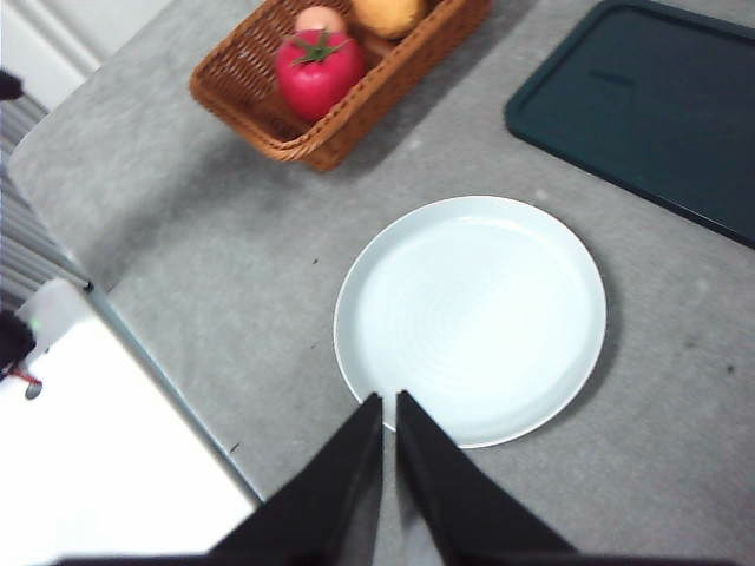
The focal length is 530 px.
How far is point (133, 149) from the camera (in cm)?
59.8
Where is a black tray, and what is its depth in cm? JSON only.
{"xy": [643, 97], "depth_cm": 40.6}
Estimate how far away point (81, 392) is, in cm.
46.3
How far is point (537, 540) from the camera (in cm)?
6.8
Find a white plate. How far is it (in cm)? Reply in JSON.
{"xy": [470, 307], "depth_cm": 37.6}
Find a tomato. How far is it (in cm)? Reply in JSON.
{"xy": [319, 64], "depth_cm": 46.5}
